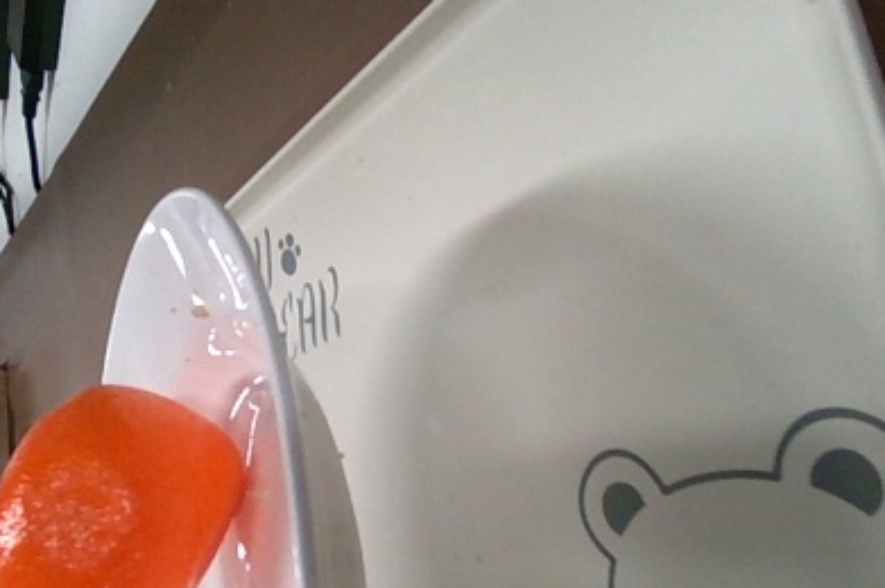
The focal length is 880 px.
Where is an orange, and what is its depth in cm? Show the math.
Position in the image: (118, 491)
Endpoints: (5, 471), (205, 572)
Size in the image = √((205 − 5)² + (572 − 471)²) = 224 px
Real size ≈ 5.2 cm
Distance = focal length × real size / size in the image = 880 × 5.2 / 224 = 20.4 cm
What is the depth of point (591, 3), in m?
0.247
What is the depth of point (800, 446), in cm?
21.2
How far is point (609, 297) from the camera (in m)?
0.255
